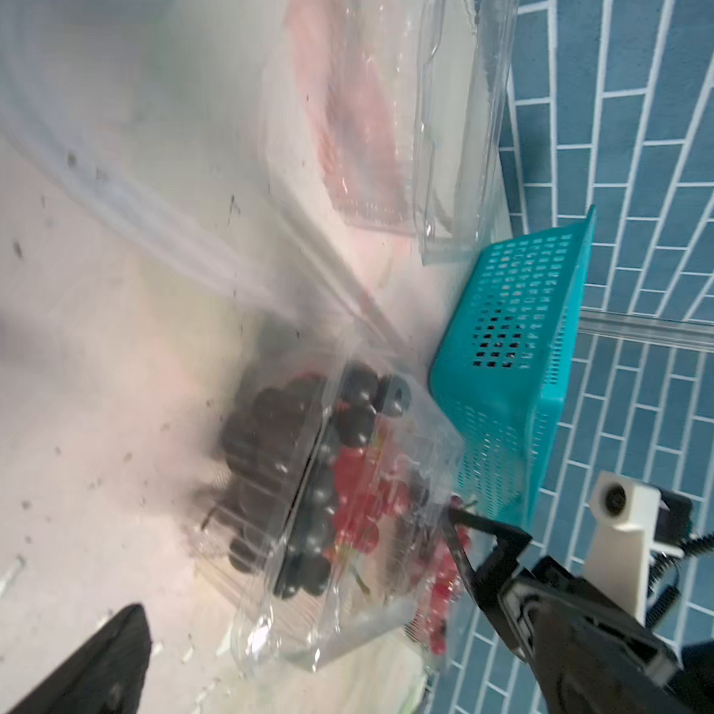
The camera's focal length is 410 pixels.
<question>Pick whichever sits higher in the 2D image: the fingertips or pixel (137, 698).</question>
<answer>the fingertips</answer>
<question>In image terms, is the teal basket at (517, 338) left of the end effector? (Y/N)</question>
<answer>N</answer>
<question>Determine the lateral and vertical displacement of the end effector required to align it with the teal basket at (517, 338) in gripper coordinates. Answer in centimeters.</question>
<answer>15.9 right, 5.3 down</answer>
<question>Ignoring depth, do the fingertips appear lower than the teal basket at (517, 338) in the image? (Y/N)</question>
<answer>Y</answer>
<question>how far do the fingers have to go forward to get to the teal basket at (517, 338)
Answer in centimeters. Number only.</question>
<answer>28.1</answer>
